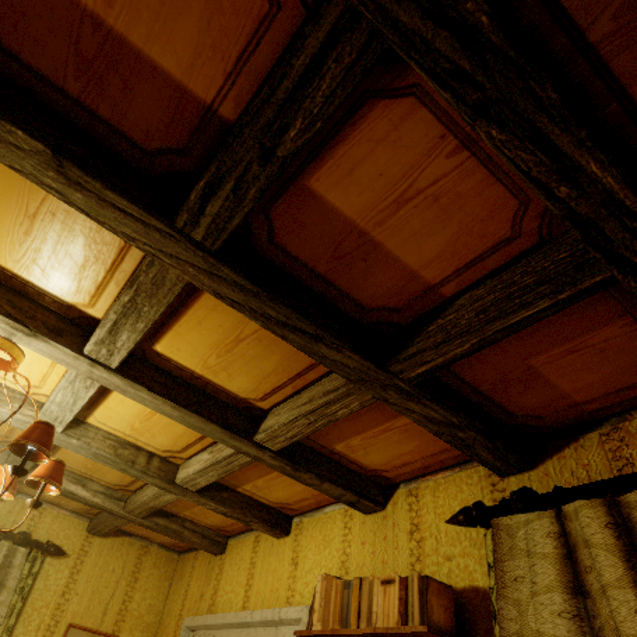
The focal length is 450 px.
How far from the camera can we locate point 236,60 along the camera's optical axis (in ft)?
3.41

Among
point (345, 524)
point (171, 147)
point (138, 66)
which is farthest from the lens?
point (345, 524)

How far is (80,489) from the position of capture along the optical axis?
2960 mm

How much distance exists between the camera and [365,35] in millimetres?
890

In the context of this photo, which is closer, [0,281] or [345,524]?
[0,281]

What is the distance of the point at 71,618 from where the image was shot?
3245 mm

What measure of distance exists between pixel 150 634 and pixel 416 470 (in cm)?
294

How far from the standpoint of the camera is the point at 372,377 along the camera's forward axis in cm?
163

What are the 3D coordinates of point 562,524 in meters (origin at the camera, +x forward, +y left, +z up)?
(1.55, -0.80, -0.69)

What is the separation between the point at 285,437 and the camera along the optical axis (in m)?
2.03

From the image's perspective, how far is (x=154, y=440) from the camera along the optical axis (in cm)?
246

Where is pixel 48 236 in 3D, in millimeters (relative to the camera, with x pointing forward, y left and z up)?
(1466, 932, 280)

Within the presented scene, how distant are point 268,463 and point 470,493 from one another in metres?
0.95

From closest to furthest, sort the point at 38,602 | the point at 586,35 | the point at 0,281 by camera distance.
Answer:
1. the point at 586,35
2. the point at 0,281
3. the point at 38,602

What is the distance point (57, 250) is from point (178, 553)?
11.6ft

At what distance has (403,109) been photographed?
42.9 inches

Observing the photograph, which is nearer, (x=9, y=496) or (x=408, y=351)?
(x=408, y=351)

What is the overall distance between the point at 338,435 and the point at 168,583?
9.35ft

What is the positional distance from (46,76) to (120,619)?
4.00m

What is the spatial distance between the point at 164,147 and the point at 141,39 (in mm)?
254

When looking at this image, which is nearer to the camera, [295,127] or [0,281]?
[295,127]

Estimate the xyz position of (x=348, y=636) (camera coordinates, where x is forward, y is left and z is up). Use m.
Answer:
(1.88, -0.12, -1.35)

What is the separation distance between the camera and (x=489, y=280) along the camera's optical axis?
4.65 feet
